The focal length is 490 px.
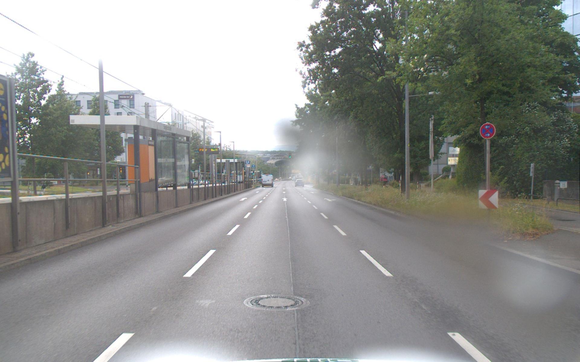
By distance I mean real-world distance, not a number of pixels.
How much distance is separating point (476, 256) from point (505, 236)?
3.30 meters

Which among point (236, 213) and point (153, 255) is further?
point (236, 213)

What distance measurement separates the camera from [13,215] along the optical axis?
9.30 metres

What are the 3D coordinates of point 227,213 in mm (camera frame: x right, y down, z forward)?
(-2988, 1509, 21585)

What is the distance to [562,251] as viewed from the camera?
10.4 metres

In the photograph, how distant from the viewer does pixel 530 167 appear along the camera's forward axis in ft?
85.3

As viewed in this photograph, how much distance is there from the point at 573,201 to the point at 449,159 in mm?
43113

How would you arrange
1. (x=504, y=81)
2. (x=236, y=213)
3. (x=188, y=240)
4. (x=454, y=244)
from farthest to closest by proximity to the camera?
(x=236, y=213) → (x=504, y=81) → (x=188, y=240) → (x=454, y=244)

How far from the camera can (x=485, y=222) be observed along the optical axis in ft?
43.6

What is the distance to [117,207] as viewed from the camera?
15.1 meters

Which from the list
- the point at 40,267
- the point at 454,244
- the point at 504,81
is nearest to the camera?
the point at 40,267

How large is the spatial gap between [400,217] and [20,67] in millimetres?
45058

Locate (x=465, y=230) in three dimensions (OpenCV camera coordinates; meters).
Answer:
(4.86, 1.42, 13.92)

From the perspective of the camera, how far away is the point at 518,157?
26479 millimetres

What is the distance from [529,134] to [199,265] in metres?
23.1

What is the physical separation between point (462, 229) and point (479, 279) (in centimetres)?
651

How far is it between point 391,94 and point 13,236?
67.9 ft

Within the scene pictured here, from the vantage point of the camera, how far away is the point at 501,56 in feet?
45.6

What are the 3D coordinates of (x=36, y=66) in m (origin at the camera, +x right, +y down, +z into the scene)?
(-26.95, -11.15, 50.89)

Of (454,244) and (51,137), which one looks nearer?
(454,244)

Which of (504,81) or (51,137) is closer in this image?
(504,81)

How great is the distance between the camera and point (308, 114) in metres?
58.1

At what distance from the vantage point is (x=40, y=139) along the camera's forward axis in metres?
49.2
